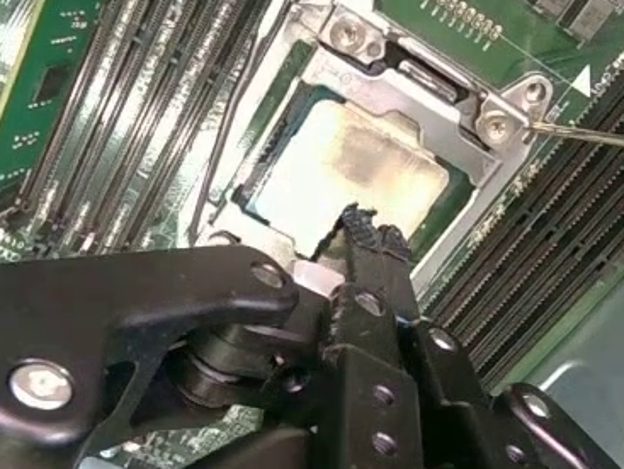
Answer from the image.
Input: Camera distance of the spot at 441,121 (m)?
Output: 0.179
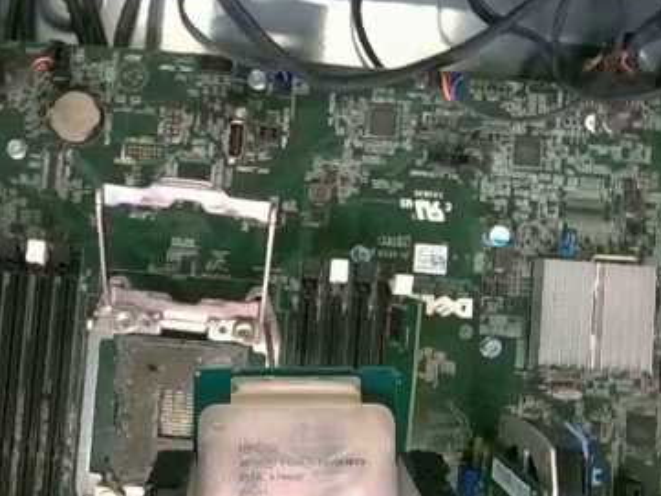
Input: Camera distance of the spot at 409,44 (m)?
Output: 0.306
